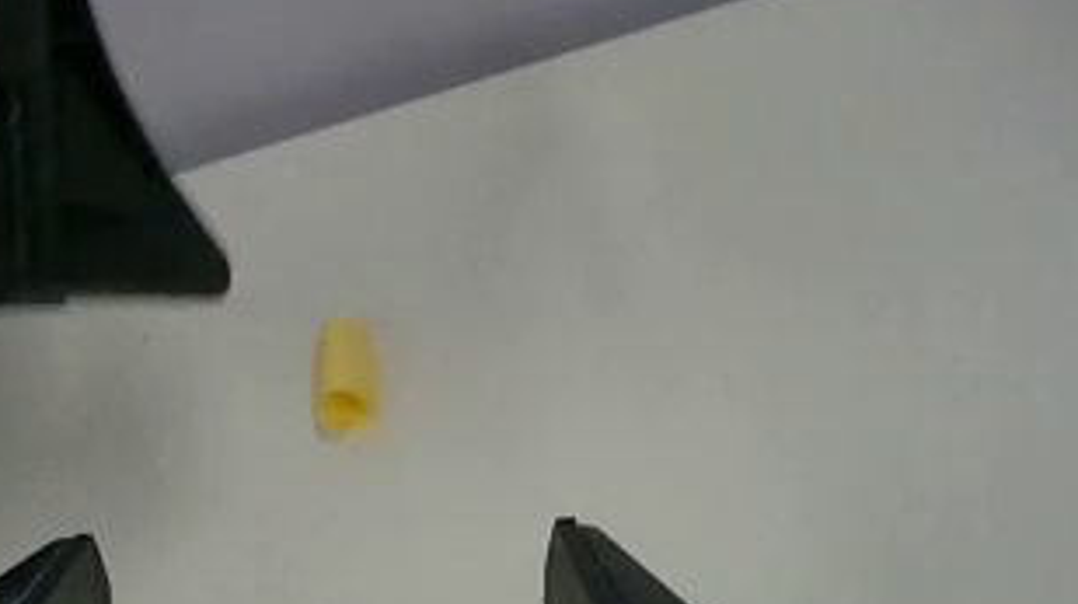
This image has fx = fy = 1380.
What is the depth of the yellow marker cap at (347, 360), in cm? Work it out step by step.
Actual span ≈ 4.4 cm
Edges: (347, 319), (347, 431)
Span in the image = 431 - 319 = 112 px
Depth = focal length * actual span / span in the image = 1380 * 4.4 / 112 = 54.2 cm
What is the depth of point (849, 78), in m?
0.557
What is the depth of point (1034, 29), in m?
0.546
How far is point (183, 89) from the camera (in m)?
0.637
